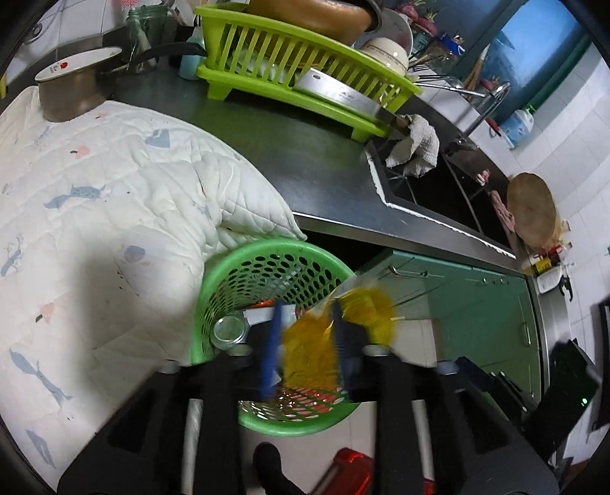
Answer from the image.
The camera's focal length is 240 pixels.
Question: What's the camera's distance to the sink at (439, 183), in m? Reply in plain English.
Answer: Relative to the camera, the sink at (439, 183) sits at a depth of 0.582m.

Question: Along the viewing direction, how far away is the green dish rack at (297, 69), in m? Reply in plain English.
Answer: From the look of it, the green dish rack at (297, 69) is 0.307m from the camera.

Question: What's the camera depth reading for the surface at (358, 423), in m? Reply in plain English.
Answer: The distance from the camera to the surface at (358, 423) is 0.878m.

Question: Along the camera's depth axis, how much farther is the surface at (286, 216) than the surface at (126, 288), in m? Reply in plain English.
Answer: Along the depth axis, the surface at (286, 216) lies beyond the surface at (126, 288) by 0.130m.

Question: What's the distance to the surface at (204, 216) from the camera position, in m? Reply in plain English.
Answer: The camera is separated from the surface at (204, 216) by 0.231m.

